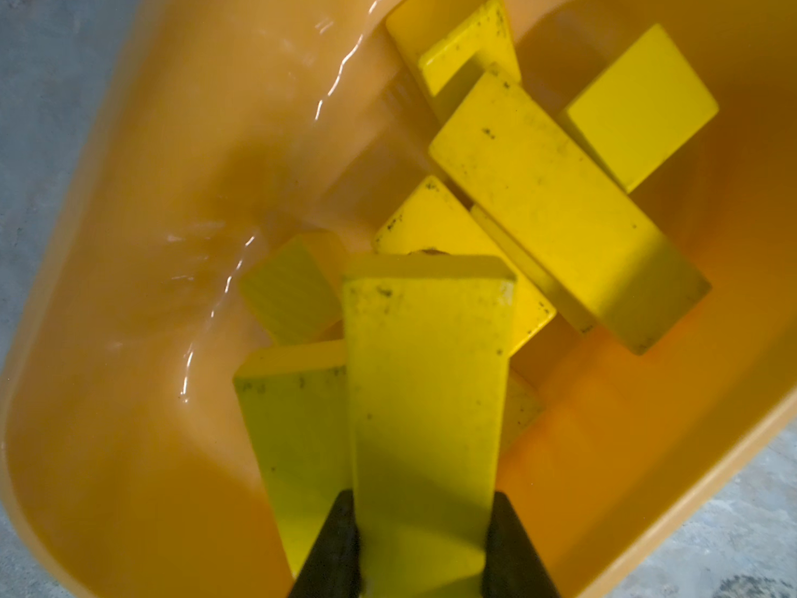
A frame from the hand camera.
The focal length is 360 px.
### Listing them left to right as the camera sees them, which should I name first, the yellow block at (500, 146) or the yellow bar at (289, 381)?
the yellow bar

### Between the yellow block at (500, 146) and the yellow bar, which would max() with key set to pixel x return, the yellow bar or the yellow block at (500, 146)?
the yellow block

